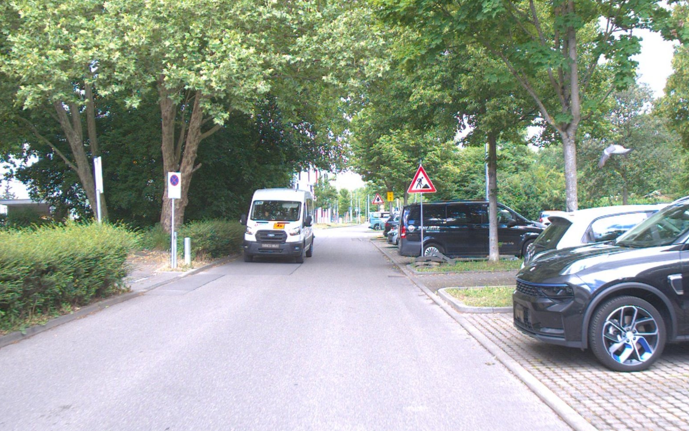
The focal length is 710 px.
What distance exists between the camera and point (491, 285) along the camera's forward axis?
46.7 ft

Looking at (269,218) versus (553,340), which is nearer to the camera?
(553,340)

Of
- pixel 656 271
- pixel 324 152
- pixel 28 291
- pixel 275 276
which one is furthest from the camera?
pixel 324 152

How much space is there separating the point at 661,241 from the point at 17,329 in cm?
762

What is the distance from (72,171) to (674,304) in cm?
3457

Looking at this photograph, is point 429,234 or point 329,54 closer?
point 329,54

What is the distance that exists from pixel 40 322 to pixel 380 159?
4070 centimetres

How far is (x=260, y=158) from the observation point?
1425 inches

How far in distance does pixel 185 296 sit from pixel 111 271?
191 centimetres

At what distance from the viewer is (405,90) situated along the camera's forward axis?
19.4 meters

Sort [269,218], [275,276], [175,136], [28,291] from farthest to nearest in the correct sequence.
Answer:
[175,136]
[269,218]
[275,276]
[28,291]

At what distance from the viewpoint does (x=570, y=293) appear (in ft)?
23.0

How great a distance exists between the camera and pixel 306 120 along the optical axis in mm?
32790

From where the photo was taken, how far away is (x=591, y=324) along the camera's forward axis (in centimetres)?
678

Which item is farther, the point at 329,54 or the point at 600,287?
the point at 329,54

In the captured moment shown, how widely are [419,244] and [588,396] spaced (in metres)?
16.4

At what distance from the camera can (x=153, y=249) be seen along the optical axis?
993 inches

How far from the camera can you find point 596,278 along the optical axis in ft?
22.5

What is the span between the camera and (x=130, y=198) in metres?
30.6

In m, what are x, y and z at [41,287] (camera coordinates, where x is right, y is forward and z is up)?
(-4.16, 9.97, -0.95)

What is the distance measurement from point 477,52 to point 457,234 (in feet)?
24.1

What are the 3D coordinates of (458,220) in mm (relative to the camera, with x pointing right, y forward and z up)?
(3582, 22323, -152)

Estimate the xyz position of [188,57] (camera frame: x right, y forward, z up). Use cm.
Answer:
(-405, 1873, 392)
